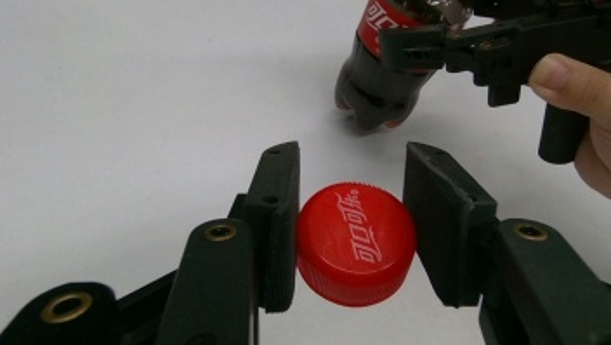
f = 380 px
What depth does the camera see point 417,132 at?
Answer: About 33.2 cm.
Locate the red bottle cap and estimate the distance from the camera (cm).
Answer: 356,243, 8.8 cm
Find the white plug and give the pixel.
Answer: No white plug in view, so I can't say.
